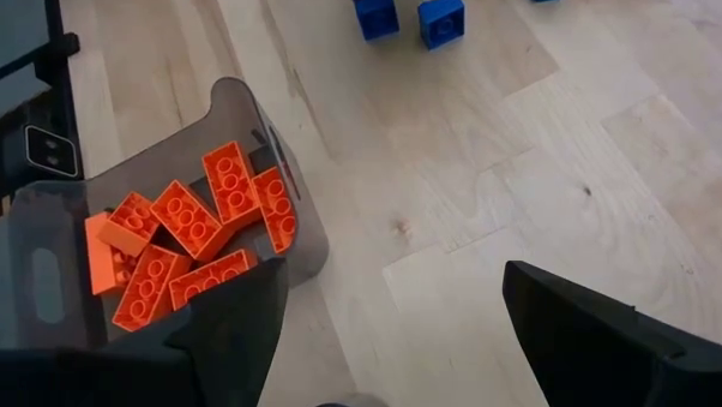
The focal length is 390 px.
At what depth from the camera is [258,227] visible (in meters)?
0.313

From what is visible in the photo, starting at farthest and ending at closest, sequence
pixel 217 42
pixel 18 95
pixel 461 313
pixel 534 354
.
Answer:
pixel 18 95 → pixel 217 42 → pixel 461 313 → pixel 534 354

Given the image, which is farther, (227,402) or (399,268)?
(399,268)

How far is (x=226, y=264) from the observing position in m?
0.290

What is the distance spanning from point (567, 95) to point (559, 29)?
0.060 meters

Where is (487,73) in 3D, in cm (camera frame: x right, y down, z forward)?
(10.1, -10.3, 30.9)

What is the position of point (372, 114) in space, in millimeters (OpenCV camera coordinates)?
(9, -73, 323)

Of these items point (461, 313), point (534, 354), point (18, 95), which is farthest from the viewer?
point (18, 95)

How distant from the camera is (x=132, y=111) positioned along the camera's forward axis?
0.391m

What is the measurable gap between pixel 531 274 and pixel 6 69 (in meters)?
0.600

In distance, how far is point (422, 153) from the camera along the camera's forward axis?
0.991ft

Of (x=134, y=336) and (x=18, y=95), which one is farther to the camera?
(x=18, y=95)

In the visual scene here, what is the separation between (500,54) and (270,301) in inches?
11.63

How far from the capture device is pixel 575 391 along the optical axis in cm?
7.8

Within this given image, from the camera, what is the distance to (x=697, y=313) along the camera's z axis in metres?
0.229

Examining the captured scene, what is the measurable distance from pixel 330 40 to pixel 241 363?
0.336 m

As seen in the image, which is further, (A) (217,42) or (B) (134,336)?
(A) (217,42)

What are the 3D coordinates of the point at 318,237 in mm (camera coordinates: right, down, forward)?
(-30, 24, 276)

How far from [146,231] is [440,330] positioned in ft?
0.775

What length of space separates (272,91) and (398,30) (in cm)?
12.5

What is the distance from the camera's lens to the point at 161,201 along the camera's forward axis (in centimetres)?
31.3

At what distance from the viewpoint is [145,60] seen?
40.8 centimetres

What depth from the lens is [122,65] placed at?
0.414 m
